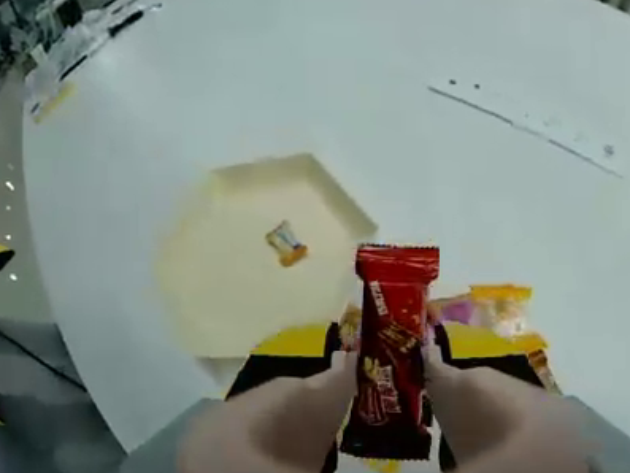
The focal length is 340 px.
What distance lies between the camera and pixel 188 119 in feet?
1.499

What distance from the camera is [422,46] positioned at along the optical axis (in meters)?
0.432

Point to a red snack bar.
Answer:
(394, 297)

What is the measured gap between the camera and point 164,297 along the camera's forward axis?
328 millimetres

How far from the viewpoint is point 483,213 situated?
0.293 m

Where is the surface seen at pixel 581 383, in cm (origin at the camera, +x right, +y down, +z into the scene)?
(21.0, 13.9, 19.8)

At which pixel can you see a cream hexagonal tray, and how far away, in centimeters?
(226,265), 32.4 centimeters

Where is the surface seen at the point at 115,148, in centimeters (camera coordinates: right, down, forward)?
(-33.8, -12.5, 47.3)

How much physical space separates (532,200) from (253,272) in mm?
283

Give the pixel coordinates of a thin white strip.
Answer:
(527, 123)

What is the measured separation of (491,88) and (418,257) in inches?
13.95

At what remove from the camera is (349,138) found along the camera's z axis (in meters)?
0.372

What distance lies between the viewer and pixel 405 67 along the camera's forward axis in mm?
416

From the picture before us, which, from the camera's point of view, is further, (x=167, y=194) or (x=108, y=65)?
(x=108, y=65)

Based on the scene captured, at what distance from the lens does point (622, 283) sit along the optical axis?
0.219 m

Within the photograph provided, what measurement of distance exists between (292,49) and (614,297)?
56.0 centimetres

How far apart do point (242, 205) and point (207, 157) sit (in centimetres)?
10.5

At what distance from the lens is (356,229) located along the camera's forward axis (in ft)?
0.985

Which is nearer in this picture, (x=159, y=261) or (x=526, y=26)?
(x=159, y=261)
